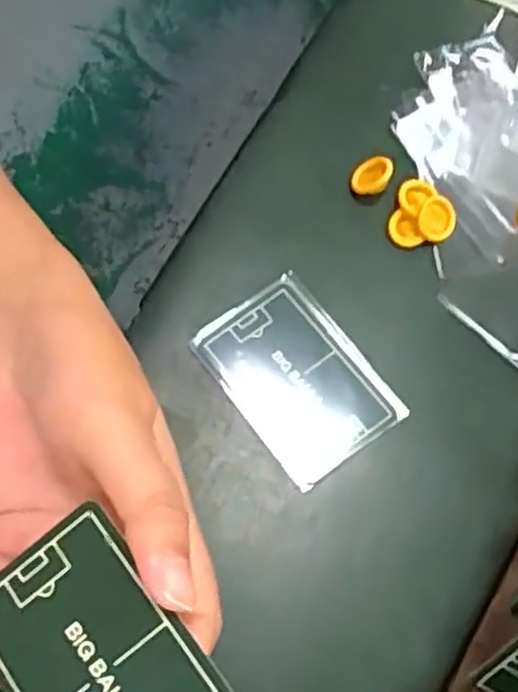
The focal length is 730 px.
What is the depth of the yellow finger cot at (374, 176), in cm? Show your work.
Opposite edges: (350, 176), (392, 176)
Physical span ~ 2.1 cm
Span in the image = 392 - 350 = 42 px
Depth = focal length * physical span / span in the image = 730 * 2.1 / 42 = 36.5 cm
